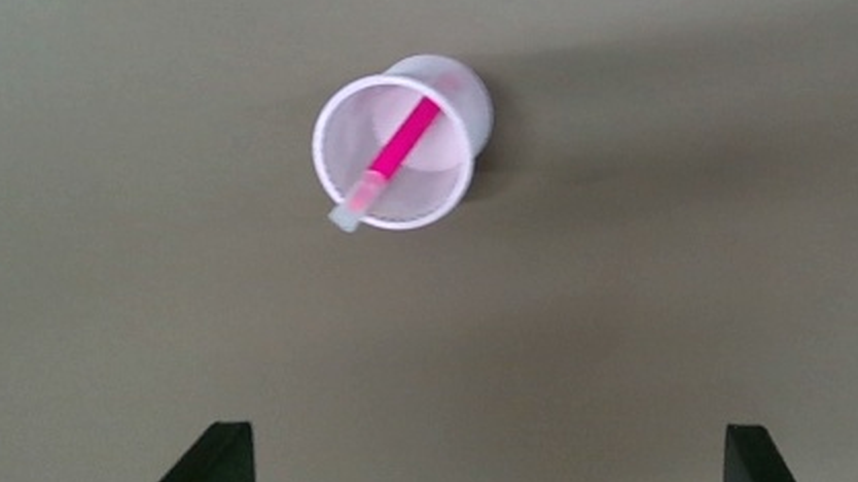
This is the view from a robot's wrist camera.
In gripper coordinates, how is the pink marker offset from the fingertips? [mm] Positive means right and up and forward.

[-83, 20, 303]

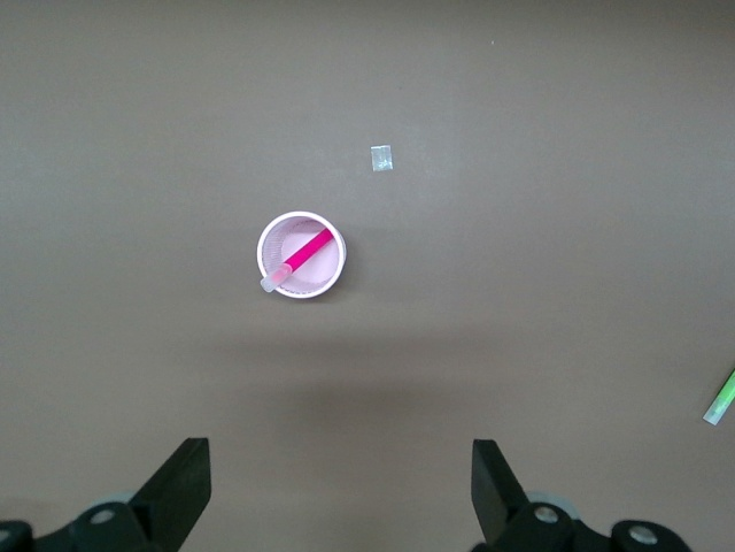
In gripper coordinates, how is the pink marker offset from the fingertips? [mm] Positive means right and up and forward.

[-80, 44, 302]

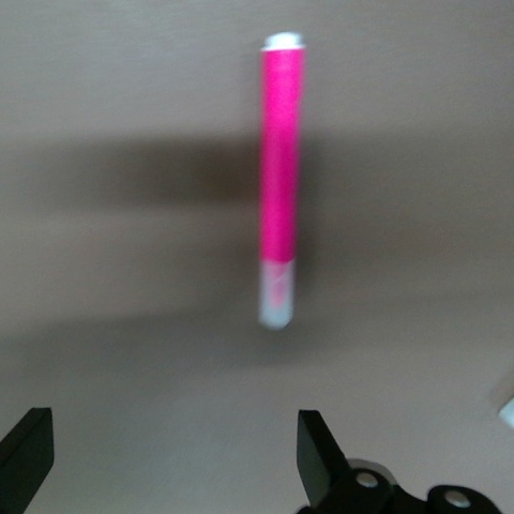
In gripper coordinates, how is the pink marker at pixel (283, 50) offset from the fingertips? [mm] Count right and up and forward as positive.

[42, 144, 10]

